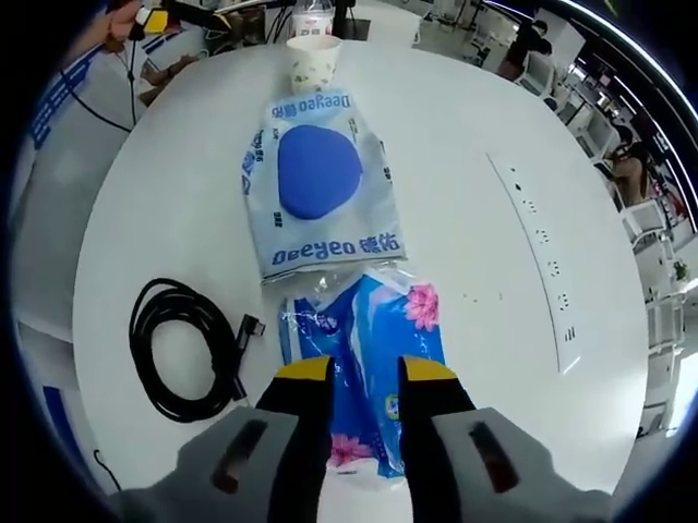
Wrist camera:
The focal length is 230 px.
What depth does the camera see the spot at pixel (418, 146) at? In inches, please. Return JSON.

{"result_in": 9.2}

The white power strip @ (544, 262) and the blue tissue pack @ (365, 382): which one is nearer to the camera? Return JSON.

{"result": "blue tissue pack"}

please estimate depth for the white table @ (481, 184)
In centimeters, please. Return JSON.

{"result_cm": 22.8}

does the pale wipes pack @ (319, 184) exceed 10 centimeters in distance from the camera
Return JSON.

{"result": true}

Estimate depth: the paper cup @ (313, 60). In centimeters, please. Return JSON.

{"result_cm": 18.2}

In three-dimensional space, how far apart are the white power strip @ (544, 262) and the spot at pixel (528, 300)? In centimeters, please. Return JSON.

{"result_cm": 6.2}

